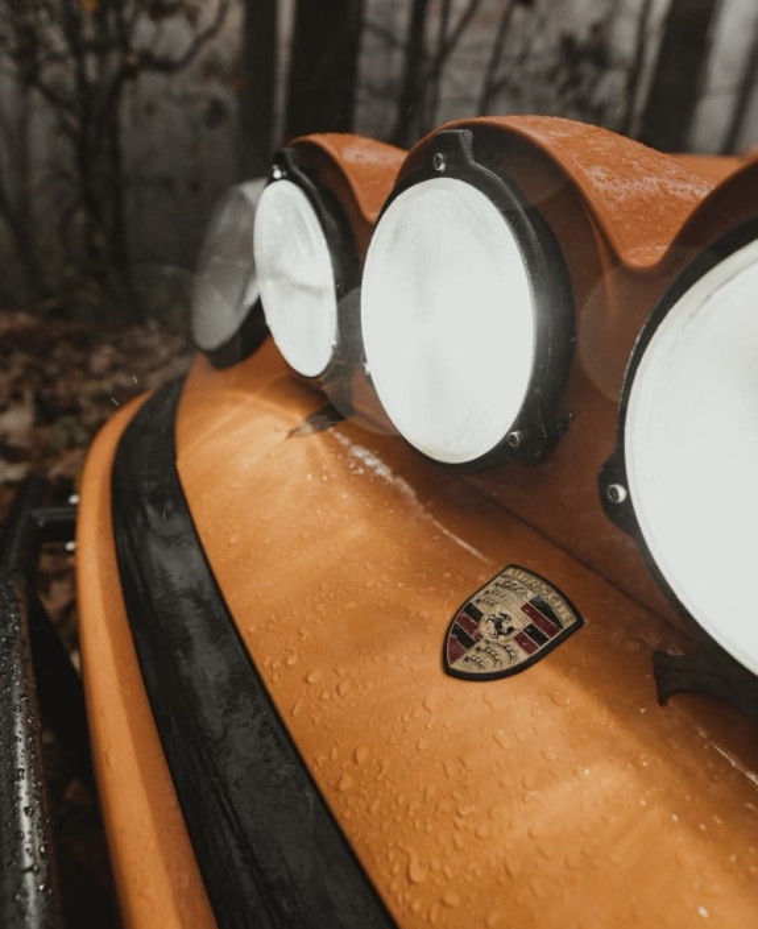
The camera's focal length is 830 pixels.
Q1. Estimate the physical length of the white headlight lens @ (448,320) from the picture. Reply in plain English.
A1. Judging from the image, the white headlight lens @ (448,320) is about 136 millimeters long.

